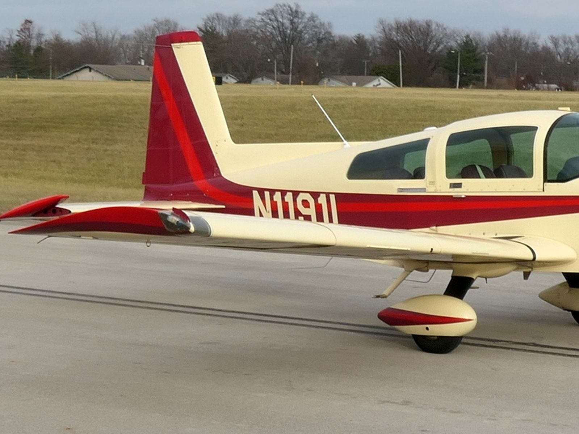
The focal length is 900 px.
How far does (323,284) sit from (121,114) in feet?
90.4

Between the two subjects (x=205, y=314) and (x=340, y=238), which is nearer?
(x=340, y=238)

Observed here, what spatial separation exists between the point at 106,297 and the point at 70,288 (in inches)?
25.0

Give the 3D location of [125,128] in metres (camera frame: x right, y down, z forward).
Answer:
(-6.16, -3.34, 33.78)

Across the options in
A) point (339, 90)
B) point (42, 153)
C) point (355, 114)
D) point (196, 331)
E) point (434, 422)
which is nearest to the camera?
point (434, 422)

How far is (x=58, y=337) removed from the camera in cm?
719

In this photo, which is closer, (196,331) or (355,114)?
(196,331)

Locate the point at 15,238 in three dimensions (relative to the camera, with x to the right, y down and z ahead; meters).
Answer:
(-3.99, 0.31, 13.09)

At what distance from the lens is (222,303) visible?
870cm

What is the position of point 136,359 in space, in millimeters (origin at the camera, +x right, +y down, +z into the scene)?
(-1096, 1022, 6438)

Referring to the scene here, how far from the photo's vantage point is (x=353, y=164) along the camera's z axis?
741 cm

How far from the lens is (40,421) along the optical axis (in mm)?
4977

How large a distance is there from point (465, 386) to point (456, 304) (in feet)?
3.01

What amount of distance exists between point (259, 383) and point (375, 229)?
1.32 metres

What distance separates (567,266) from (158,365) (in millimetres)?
3054

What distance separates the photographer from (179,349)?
6766mm

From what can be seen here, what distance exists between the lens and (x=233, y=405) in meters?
5.30

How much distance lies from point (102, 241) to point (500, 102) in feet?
98.1

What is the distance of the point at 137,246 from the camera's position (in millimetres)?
12594

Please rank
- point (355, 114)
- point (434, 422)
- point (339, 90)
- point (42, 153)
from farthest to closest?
1. point (339, 90)
2. point (355, 114)
3. point (42, 153)
4. point (434, 422)

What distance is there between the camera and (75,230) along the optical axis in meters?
5.12

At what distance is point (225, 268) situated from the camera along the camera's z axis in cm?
1077
